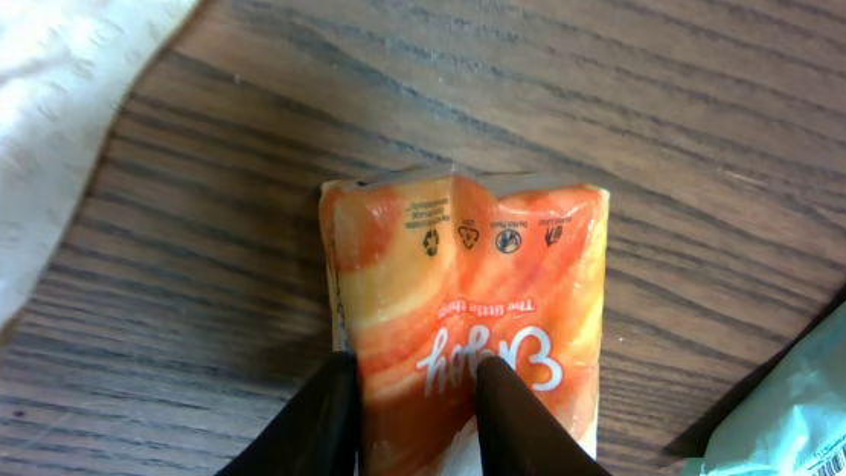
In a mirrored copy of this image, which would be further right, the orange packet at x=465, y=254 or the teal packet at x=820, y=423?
The orange packet
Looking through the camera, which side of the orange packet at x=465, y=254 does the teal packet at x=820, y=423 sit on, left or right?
Right
